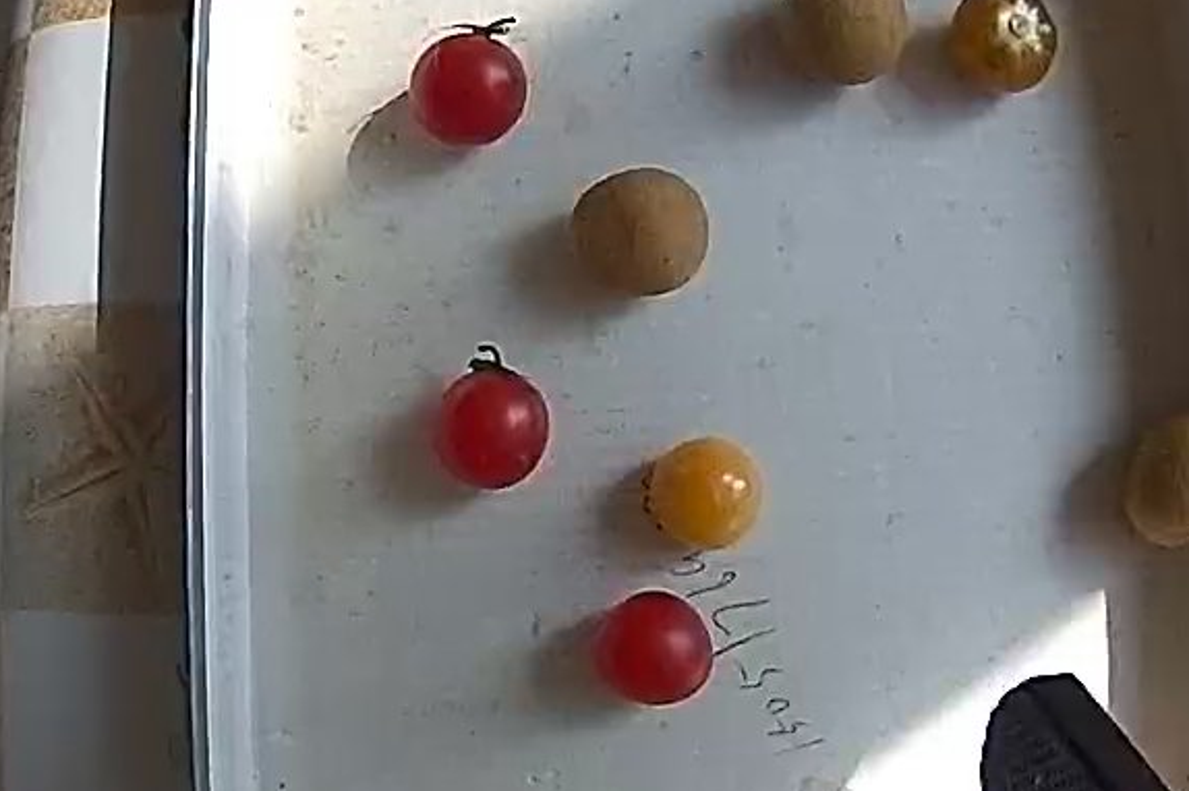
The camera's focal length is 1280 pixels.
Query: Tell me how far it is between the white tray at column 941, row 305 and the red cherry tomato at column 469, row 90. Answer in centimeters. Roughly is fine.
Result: about 10 centimeters
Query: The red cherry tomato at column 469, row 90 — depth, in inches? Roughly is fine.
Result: about 10 inches
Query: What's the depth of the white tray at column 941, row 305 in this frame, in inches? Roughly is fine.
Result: about 10 inches
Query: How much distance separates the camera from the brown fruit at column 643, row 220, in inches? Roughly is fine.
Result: about 9 inches
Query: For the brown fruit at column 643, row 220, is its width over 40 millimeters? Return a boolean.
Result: false
